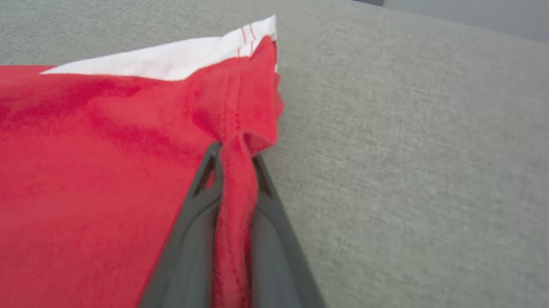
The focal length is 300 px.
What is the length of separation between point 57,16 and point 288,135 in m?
0.191

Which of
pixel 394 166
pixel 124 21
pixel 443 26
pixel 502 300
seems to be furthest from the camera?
pixel 443 26

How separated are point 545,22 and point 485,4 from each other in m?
0.078

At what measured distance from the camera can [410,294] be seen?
116mm

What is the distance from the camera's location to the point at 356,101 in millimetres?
161

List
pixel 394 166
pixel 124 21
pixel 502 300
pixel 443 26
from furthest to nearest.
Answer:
1. pixel 443 26
2. pixel 124 21
3. pixel 394 166
4. pixel 502 300

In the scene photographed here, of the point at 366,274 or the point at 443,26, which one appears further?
the point at 443,26

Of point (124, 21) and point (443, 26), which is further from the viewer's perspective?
point (443, 26)

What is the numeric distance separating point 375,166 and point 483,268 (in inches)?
2.09

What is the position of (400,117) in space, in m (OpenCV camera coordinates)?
(0.062, -0.018, 0.157)

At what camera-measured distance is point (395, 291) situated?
0.116 metres

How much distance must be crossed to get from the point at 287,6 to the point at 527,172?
0.166m

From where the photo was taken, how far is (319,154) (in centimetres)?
14.3

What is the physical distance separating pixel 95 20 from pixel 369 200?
0.205 metres

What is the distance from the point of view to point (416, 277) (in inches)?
4.68

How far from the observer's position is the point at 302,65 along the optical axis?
174 mm

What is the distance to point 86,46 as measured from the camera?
17.3 cm

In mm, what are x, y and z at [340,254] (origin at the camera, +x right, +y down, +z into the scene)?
(25, 38, 120)

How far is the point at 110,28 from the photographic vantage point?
0.183m

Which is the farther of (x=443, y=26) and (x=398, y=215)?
(x=443, y=26)

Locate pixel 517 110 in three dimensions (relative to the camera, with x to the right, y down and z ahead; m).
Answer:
(0.124, -0.023, 0.166)

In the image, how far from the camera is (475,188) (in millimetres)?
140
